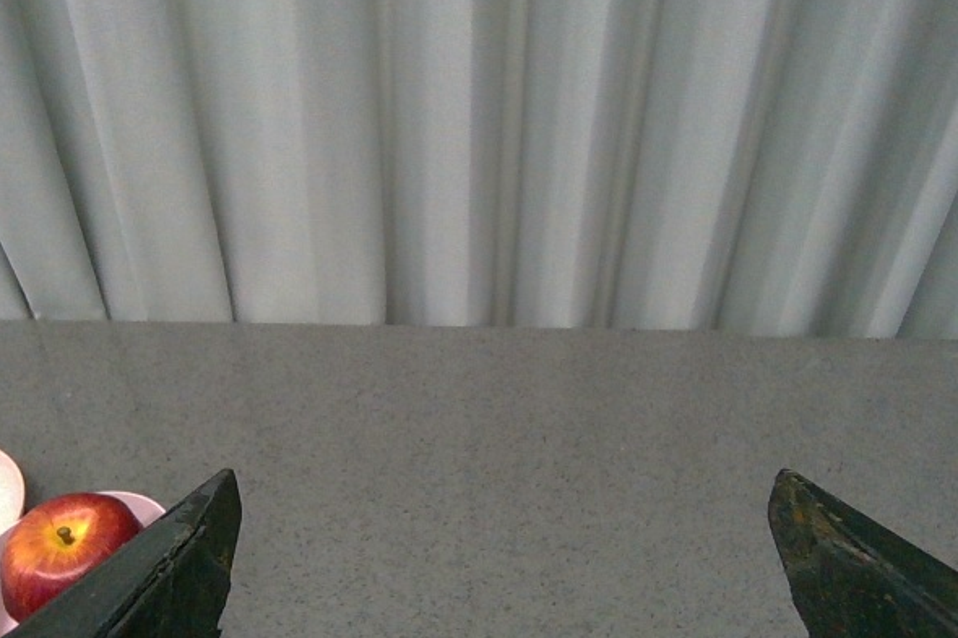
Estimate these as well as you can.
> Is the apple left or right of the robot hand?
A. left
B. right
A
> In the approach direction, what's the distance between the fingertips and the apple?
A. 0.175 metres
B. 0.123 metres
A
